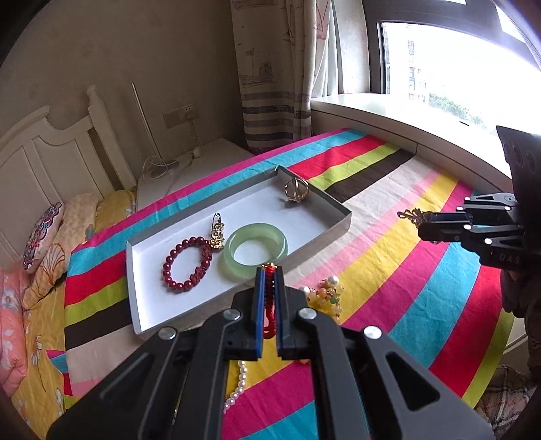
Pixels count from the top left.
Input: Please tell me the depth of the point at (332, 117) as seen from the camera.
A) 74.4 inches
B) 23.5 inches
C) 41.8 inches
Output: B
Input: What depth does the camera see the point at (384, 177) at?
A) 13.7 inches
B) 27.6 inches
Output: A
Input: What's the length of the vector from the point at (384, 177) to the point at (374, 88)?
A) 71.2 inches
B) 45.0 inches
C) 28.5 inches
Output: C
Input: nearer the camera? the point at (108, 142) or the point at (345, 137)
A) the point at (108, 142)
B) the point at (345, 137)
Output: B
